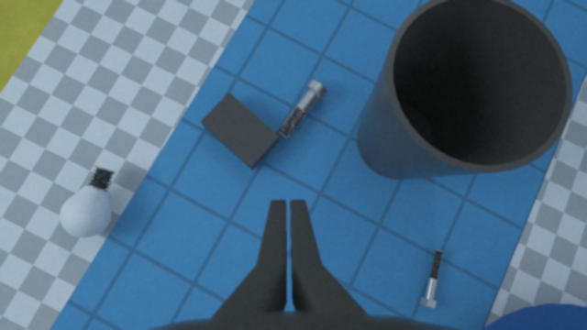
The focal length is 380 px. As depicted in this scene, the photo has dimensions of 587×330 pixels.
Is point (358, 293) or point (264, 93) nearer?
point (358, 293)

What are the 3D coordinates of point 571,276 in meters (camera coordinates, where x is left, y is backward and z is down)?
(-0.193, -0.261, 0.077)

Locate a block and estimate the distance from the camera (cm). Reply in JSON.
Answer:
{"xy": [240, 131], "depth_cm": 24.8}

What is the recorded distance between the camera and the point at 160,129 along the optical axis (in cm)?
26.3

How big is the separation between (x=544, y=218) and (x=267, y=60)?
22.8 cm

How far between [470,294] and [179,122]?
0.232m

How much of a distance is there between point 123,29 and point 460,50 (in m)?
0.228

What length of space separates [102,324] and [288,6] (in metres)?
0.253

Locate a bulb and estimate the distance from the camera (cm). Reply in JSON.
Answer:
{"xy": [89, 206], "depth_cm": 22.6}

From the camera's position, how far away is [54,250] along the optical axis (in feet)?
0.804

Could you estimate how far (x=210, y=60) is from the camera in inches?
10.77

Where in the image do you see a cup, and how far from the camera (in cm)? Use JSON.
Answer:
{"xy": [466, 93], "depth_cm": 22.4}

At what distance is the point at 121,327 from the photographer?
239 millimetres

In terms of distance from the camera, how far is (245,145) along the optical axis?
0.810ft

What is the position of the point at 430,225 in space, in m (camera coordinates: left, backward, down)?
(-0.095, -0.261, 0.042)

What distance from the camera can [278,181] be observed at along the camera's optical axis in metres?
0.261

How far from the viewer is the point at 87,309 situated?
240 millimetres

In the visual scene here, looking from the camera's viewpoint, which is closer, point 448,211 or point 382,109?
point 382,109

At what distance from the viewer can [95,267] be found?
24.4 centimetres

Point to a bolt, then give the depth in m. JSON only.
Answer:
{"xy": [303, 108], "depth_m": 0.258}

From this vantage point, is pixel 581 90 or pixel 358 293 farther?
pixel 581 90
